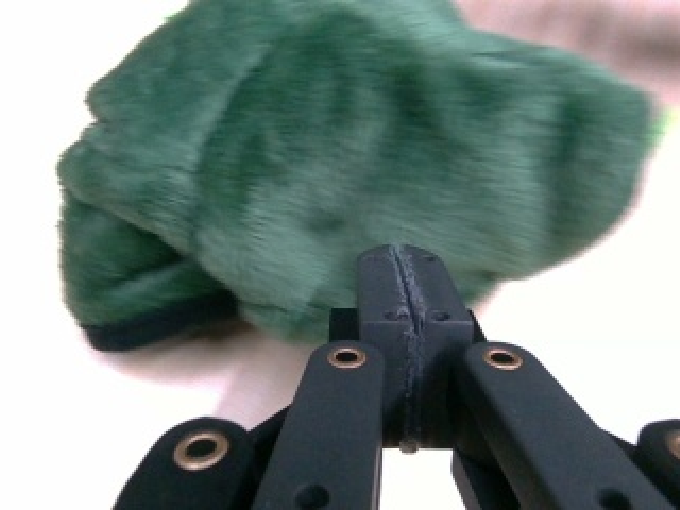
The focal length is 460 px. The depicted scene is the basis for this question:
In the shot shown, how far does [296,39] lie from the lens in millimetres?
125

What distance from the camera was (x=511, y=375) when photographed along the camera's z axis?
0.219 ft

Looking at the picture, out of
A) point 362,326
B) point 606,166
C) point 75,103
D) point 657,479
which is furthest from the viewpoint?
point 75,103

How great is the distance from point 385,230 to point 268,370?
0.058 metres

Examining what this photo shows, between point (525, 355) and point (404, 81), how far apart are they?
0.269ft

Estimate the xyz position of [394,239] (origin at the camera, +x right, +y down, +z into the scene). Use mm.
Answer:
(14, -4, 117)

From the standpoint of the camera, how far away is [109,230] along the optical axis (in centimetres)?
13.0

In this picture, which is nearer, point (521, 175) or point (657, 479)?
point (657, 479)

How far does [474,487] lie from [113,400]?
107 millimetres

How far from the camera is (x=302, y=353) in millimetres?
144

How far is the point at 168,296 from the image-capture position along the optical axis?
137mm

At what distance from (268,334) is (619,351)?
0.118 meters

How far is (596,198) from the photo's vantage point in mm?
118

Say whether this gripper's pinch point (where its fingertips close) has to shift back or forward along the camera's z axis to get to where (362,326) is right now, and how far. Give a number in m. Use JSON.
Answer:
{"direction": "back", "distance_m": 0.035}

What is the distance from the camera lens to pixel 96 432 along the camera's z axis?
0.419ft

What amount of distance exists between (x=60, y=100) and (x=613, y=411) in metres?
0.236

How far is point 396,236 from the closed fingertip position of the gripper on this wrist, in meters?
0.012

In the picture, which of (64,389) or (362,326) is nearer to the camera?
(362,326)

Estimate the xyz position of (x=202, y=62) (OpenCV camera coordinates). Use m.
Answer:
(-0.037, -0.052, 0.124)

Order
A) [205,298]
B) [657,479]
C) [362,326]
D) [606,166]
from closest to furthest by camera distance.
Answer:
[657,479] → [362,326] → [606,166] → [205,298]

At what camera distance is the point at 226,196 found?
0.125 m

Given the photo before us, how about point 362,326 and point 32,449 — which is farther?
point 32,449

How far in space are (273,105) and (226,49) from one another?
0.063 feet

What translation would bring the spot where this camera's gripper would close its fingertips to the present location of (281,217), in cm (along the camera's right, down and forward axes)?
(-3.0, -1.7, 1.6)

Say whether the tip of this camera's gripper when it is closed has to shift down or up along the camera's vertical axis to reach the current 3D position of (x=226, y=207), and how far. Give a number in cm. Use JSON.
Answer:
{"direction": "up", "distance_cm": 1.9}

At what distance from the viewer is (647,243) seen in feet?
0.586

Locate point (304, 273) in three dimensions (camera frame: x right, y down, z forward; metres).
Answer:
(-0.009, 0.005, 0.125)
